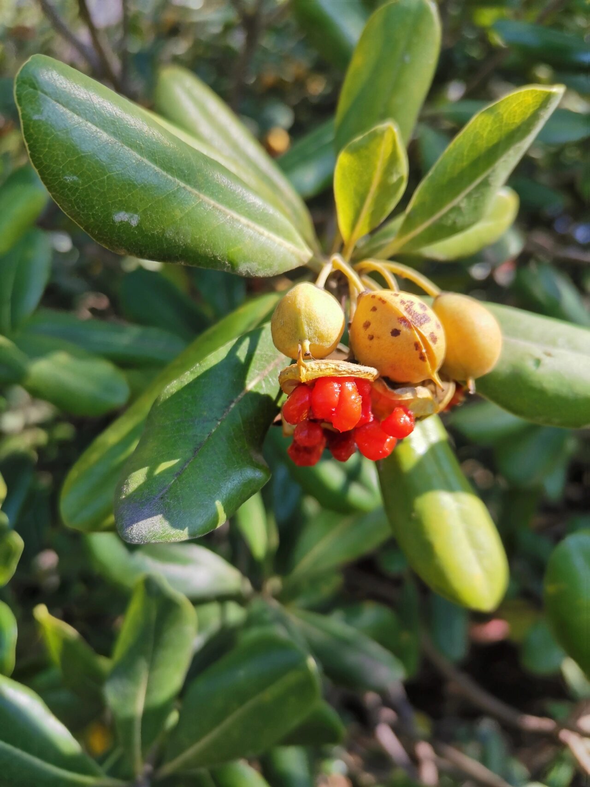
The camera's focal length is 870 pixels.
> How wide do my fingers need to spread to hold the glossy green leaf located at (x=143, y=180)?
Around 16 mm, I'd say.
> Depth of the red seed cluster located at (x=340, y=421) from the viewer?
107 mm or so.
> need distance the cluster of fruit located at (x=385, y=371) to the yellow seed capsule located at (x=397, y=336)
They're about 6 mm apart.
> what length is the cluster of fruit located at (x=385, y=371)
I'd guess 29 mm.
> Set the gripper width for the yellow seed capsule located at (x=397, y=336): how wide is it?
11 mm
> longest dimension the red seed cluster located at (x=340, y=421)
I make the red seed cluster located at (x=340, y=421) about 17 mm.
